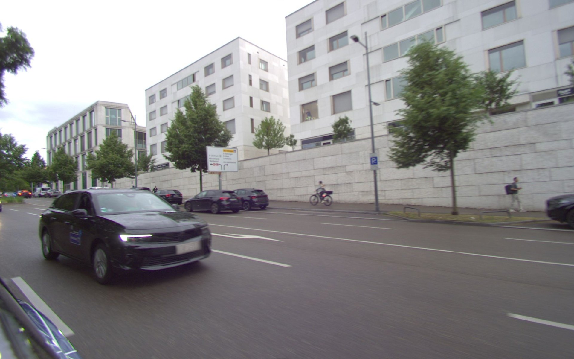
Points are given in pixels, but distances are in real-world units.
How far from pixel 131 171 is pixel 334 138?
2720cm

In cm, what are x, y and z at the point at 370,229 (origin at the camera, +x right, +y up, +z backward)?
(307, -174, -1040)

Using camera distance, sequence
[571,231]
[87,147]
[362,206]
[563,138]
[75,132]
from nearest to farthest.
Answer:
1. [571,231]
2. [563,138]
3. [362,206]
4. [87,147]
5. [75,132]

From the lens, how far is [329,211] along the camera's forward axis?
1813 cm

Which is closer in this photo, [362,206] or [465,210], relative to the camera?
[465,210]

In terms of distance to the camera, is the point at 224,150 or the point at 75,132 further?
the point at 75,132

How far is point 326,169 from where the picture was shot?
24651 mm

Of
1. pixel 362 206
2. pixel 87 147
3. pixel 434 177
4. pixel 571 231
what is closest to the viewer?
pixel 571 231

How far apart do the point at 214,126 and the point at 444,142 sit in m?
17.2

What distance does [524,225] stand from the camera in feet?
37.3

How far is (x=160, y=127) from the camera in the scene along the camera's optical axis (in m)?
51.8

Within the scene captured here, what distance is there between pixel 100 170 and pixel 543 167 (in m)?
40.7

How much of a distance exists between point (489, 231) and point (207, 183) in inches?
1168

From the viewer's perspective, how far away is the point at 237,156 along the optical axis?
2576cm

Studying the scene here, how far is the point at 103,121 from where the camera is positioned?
58067mm

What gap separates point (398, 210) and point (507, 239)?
9511 millimetres

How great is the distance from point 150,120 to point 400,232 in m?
53.7

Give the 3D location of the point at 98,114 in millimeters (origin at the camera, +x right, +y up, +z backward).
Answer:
(-35527, 12103, -57646)

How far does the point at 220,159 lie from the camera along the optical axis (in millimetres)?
24603

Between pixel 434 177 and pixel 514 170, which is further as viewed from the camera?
pixel 434 177

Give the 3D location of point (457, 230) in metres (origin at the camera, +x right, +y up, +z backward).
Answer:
(6.06, -1.76, -10.33)

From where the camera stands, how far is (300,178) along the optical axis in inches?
1039

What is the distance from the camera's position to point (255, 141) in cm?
3510
